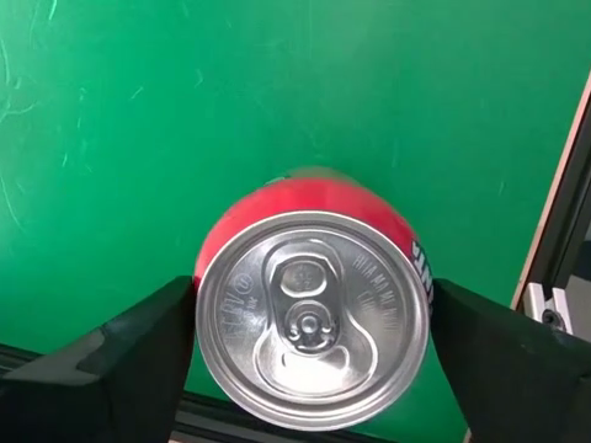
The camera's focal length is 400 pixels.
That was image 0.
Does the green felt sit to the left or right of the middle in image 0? Left
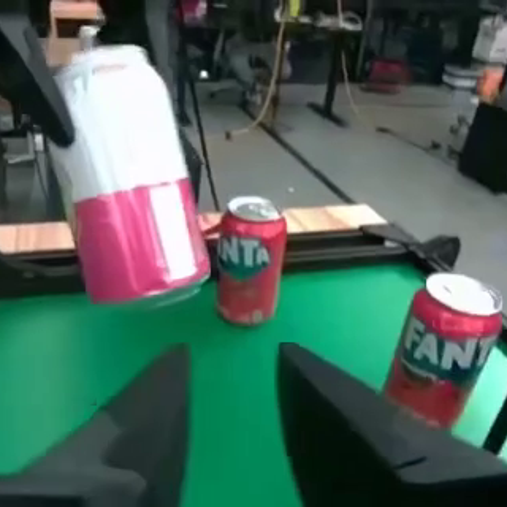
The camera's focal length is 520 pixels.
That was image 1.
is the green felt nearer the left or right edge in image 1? Left
